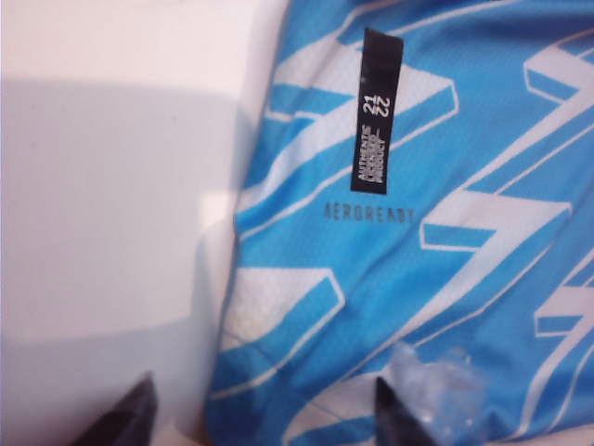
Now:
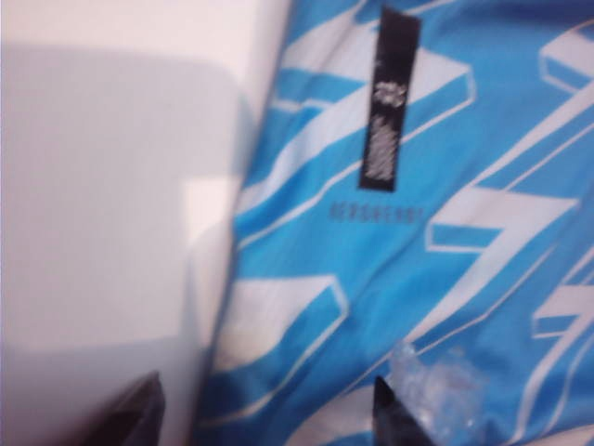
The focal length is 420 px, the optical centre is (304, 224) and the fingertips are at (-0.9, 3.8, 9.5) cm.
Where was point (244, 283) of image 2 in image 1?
[245, 271]
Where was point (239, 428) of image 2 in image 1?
[246, 400]
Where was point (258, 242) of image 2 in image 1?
[257, 235]
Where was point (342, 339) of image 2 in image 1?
[341, 326]
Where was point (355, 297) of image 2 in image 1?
[351, 288]
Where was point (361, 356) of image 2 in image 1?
[360, 343]
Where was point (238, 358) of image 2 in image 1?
[243, 336]
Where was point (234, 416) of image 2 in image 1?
[241, 388]
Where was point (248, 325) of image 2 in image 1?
[251, 308]
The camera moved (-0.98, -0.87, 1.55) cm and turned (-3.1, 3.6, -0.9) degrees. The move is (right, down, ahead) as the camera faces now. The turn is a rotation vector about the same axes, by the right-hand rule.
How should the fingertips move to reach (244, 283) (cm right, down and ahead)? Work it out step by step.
Same point in image 1: (245, 271)
Lens distortion: small
Corrected for the turn = (245, 271) rotated by (3.1, -3.6, 0.9) degrees = (218, 247)
Disparity in y = 247 - 283 = -36 px
Pixels from centre = 247 - 224 = 23 px
Depth = (focal length × move down - pixels from centre × move ahead) / disparity = (420 × (-0.87) - 23 × 1.55) / (-36) = (-365.4 - 35.65) / (-36) = -401.05 / (-36) = 11.1 cm
Right of the camera = (x - centre x) × depth / focal length = (244 - 304) × 11.1 / 420 = -1.6 cm
Down from the camera = (y - centre y) × depth / focal length = (283 - 224) × 11.1 / 420 = 1.6 cm
Offset = (right, down, depth) - fingertips = (-1.6, 1.6, 11.1) - (-0.9, 3.8, 9.5) = (-0.7, -2.2, 1.6) cm
If I closed now, would that point be between the fingertips? no
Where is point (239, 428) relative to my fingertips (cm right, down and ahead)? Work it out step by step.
Same point in image 1: (246, 400)
Lens distortion: small
Corrected for the turn = (246, 400) rotated by (3.1, -3.6, 0.9) degrees = (218, 374)
Disparity in y = 374 - 428 = -54 px
Pixels from centre = 374 - 224 = 150 px
Depth = (focal length × move down - pixels from centre × move ahead) / disparity = (420 × (-0.87) - 150 × 1.55) / (-54) = (-365.4 - 232.5) / (-54) = -597.9 / (-54) = 11.1 cm
Right of the camera = (x - centre x) × depth / focal length = (239 - 304) × 11.1 / 420 = -1.7 cm
Down from the camera = (y - centre y) × depth / focal length = (428 - 224) × 11.1 / 420 = 5.4 cm
Offset = (right, down, depth) - fingertips = (-1.7, 5.4, 11.1) - (-0.9, 3.8, 9.5) = (-0.8, 1.6, 1.6) cm
If I closed now, would that point be between the fingertips? no
